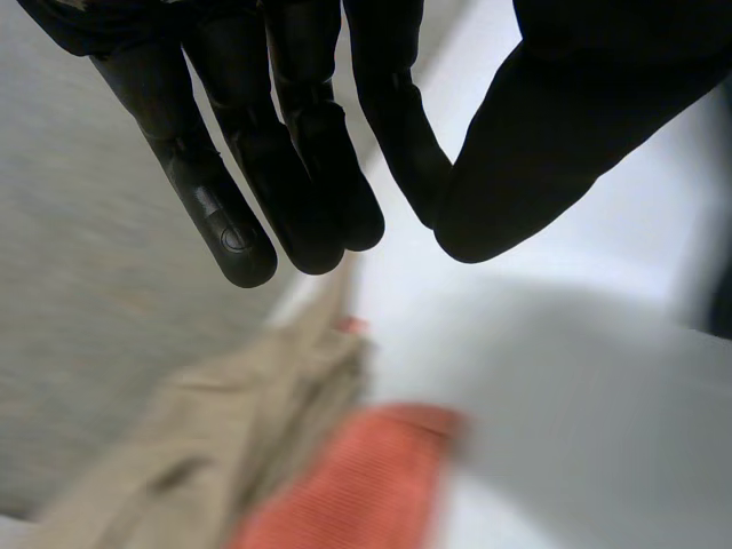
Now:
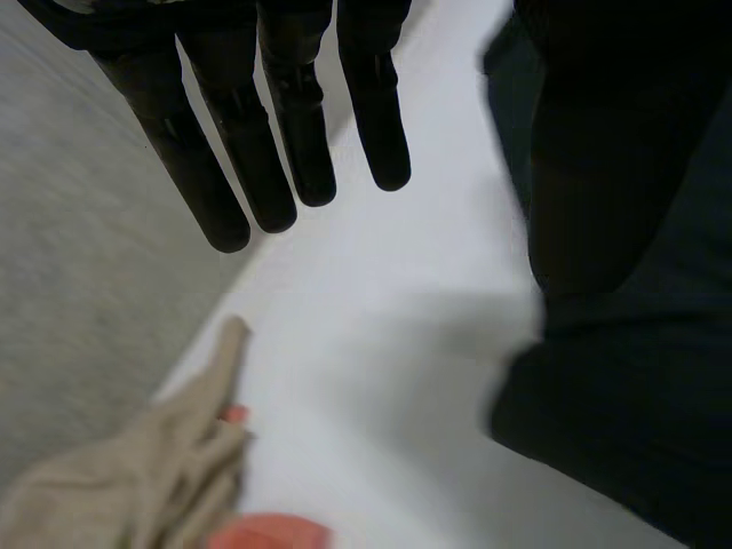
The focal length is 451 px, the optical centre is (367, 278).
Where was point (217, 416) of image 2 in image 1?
[337, 328]
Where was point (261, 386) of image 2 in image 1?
[376, 303]
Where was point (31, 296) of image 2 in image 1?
[164, 231]
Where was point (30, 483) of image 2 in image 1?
[176, 386]
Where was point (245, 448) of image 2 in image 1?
[365, 354]
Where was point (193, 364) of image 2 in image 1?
[305, 295]
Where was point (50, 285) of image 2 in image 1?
[179, 221]
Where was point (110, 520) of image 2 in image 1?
[245, 415]
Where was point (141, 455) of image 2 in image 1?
[268, 362]
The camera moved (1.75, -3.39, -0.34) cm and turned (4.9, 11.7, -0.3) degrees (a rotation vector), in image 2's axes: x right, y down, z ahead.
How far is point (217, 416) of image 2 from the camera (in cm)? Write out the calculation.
In image 1: (337, 328)
Lens distortion: small
Corrected for the turn = (337, 328) rotated by (-4.9, -11.7, 0.3) degrees = (240, 370)
Disparity in y = 370 − 416 = -46 px
Pixels from centre = 370 − 278 = 92 px
Depth = (focal length × move down − pixels from centre × move ahead) / disparity = (451 × (-3.39) − 92 × (-0.34)) / (-46) = (-1528.89 − (-31.28)) / (-46) = -1497.61 / (-46) = 32.6 cm
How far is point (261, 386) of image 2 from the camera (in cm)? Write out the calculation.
In image 1: (376, 303)
Lens distortion: small
Corrected for the turn = (376, 303) rotated by (-4.9, -11.7, 0.3) degrees = (282, 343)
Disparity in y = 343 − 386 = -43 px
Pixels from centre = 343 − 278 = 65 px
Depth = (focal length × move down − pixels from centre × move ahead) / disparity = (451 × (-3.39) − 65 × (-0.34)) / (-43) = (-1528.89 − (-22.1)) / (-43) = -1506.79 / (-43) = 35.0 cm
